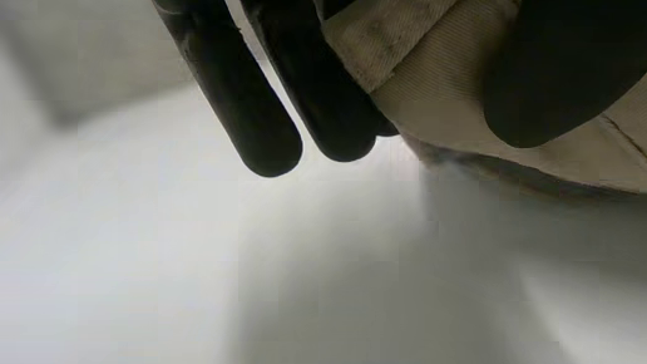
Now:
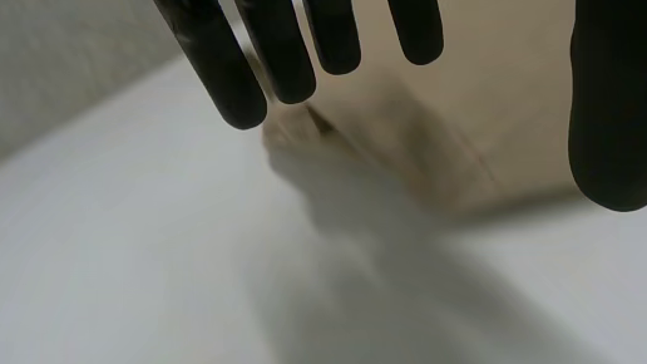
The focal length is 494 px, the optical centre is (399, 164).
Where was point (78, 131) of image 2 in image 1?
[184, 87]
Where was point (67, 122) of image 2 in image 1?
[179, 76]
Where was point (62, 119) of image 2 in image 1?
[175, 72]
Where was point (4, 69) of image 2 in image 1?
[138, 8]
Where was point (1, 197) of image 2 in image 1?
[90, 133]
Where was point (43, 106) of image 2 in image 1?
[162, 53]
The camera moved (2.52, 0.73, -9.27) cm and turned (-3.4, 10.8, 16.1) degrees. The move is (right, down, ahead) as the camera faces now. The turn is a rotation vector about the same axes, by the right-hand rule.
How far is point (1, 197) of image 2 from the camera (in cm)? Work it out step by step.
Same point in image 1: (90, 133)
Lens distortion: small
Corrected for the turn = (90, 133) rotated by (3.4, -10.8, -16.1) degrees = (-58, 212)
Disparity in x = -58 - 1 = -59 px
Pixels from centre = -58 - 399 = -457 px
Depth = (focal length × move right - pixels from centre × move ahead) / disparity = (494 × 2.52 - (-457) × (-9.27)) / (-59) = (1244.88 - 4236.39) / (-59) = -2991.51 / (-59) = 50.7 cm
